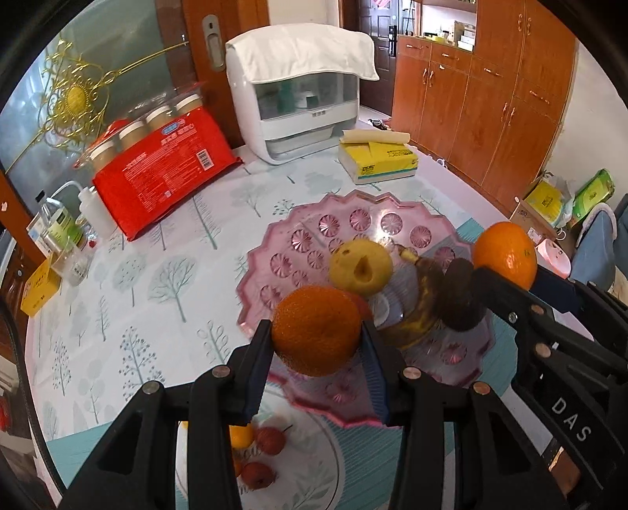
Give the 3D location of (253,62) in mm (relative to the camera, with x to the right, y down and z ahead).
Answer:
(-93, -322, 272)

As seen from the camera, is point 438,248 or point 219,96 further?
point 219,96

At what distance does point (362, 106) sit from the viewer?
259.7 cm

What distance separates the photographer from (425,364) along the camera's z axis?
0.213 m

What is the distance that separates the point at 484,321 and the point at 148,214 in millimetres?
540

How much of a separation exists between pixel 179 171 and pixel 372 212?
0.360 meters

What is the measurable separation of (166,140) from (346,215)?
1.180 feet

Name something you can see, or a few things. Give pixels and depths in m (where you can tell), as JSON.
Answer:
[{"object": "pink glass fruit tray", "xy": [314, 243]}, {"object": "brownish banana", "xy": [415, 314], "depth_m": 0.237}, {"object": "yellow apple", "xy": [360, 267], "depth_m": 0.261}, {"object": "white cabinet", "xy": [298, 98], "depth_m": 0.381}, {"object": "dark avocado", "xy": [459, 297], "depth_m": 0.195}, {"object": "white plate", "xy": [314, 467], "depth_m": 0.185}]

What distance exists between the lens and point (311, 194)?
41.5cm

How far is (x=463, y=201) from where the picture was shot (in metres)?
0.395

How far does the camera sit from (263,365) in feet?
0.304

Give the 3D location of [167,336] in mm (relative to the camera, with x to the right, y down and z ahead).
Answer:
(-197, 95, 275)

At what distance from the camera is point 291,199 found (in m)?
0.411

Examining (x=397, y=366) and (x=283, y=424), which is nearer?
(x=397, y=366)

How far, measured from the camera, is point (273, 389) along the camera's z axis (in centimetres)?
23.8

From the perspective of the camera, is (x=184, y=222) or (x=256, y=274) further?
(x=184, y=222)

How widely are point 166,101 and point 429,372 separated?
2.001ft

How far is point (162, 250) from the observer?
1.201ft
